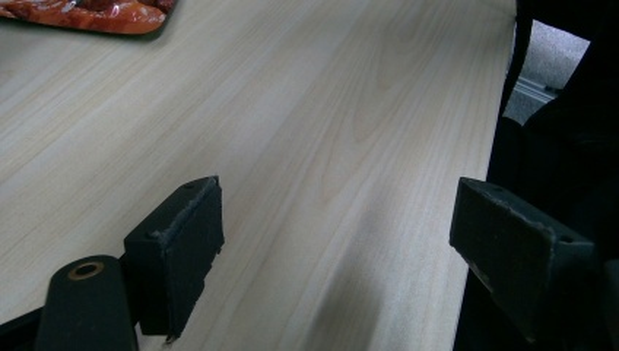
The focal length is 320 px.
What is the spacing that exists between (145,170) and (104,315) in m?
0.102

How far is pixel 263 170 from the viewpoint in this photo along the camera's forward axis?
150 millimetres

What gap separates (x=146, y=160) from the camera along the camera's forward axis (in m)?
0.144

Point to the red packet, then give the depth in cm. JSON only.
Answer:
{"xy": [94, 15], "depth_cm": 17.5}

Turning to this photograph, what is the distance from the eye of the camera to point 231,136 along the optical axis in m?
0.157

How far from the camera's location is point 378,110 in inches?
7.05

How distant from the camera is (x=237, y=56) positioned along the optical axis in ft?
0.604

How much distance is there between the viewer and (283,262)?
0.429ft

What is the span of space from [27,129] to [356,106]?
0.160 m

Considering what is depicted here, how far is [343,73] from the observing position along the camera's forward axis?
7.45 inches

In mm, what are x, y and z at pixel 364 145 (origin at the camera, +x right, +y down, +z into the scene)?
(28, -16, 166)

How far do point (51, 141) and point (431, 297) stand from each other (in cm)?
18.1

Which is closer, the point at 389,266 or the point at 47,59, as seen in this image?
the point at 389,266

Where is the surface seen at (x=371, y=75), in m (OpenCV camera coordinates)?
(0.038, -0.061, 0.192)

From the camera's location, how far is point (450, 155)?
17.1 cm

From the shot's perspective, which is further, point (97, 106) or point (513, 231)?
point (97, 106)

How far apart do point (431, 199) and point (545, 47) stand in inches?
60.57
